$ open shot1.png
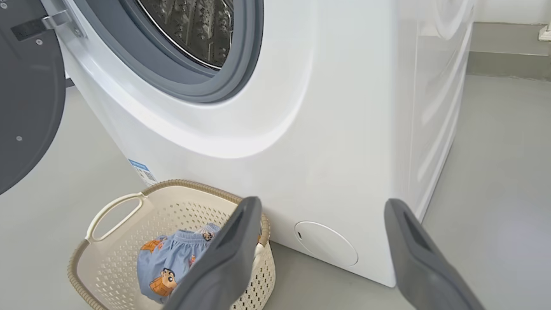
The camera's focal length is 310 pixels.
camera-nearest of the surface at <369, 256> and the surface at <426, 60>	the surface at <426, 60>
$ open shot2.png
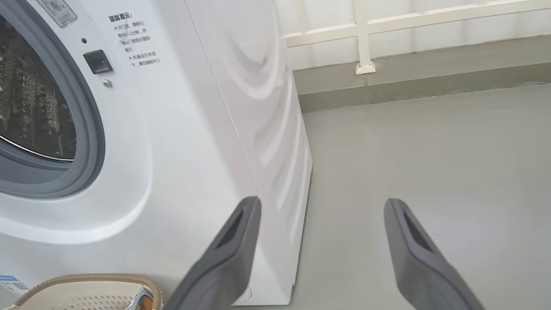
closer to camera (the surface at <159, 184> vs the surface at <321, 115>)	the surface at <159, 184>
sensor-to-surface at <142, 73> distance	12.3 inches
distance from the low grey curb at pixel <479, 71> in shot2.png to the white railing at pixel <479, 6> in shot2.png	8.0 inches
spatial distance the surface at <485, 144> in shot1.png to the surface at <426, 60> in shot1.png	18.7 inches
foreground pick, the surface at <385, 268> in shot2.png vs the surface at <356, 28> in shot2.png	the surface at <385, 268> in shot2.png
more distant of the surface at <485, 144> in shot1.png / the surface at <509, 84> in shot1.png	the surface at <509, 84> in shot1.png
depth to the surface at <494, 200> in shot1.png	21.1 inches
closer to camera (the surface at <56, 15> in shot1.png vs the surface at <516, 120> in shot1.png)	the surface at <56, 15> in shot1.png
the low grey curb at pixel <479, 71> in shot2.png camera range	36.9 inches
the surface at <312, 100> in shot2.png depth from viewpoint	43.1 inches
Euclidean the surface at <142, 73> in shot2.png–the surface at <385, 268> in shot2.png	19.4 inches
